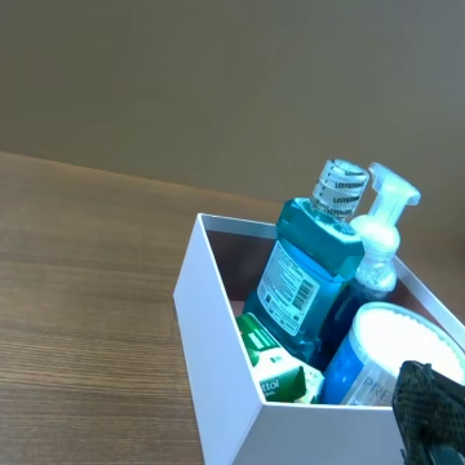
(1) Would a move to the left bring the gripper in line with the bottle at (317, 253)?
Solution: no
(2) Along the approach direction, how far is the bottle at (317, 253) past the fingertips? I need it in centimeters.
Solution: 19.3
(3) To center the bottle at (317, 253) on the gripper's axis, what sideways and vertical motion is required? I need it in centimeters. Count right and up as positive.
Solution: (8.7, -7.3)
